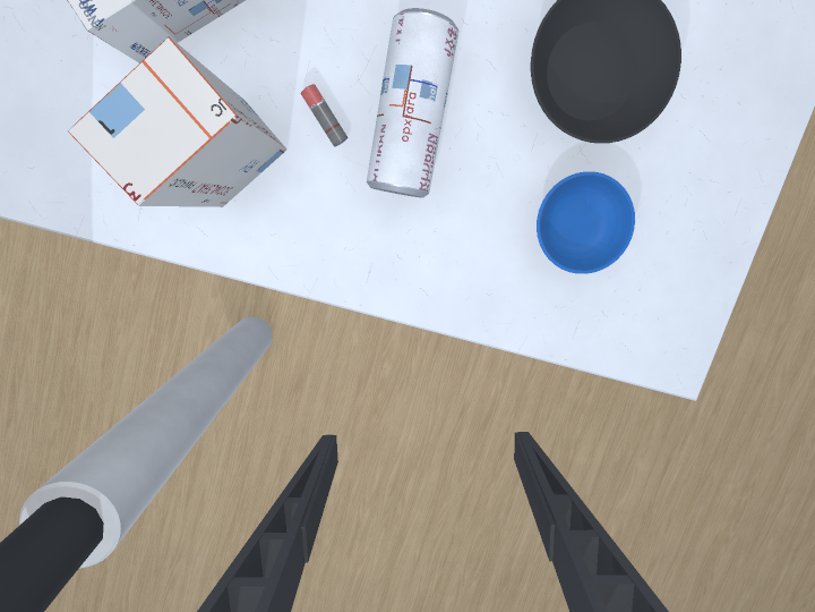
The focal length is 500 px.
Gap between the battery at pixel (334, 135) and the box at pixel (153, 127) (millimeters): 35 mm
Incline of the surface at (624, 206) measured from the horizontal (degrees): 58 deg
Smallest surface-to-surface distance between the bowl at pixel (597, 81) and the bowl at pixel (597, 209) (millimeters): 23 mm
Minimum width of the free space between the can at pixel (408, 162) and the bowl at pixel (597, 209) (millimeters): 96 mm
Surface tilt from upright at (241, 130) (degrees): 0 deg
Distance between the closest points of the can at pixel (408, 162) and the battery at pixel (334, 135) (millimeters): 25 mm
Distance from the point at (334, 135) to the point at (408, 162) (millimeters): 75 mm
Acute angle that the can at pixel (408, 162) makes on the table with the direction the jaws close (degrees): 78 deg
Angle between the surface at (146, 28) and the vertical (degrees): 0 deg
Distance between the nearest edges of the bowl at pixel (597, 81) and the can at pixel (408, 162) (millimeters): 60 mm
